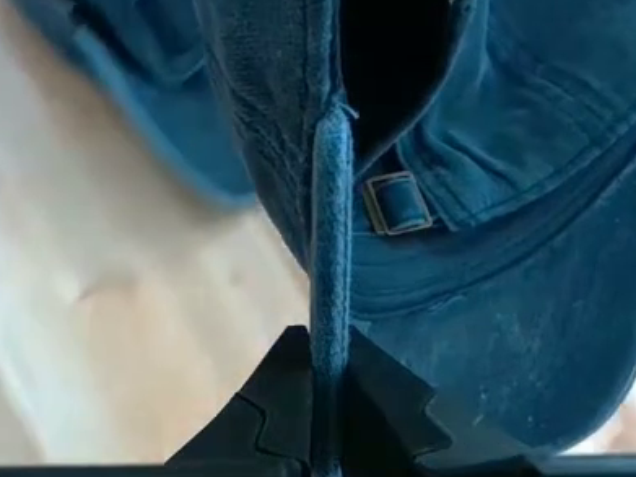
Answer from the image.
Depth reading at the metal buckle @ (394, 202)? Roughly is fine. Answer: Around 17 centimeters.
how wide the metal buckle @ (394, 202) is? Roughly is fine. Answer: Best guess: 2 centimeters.
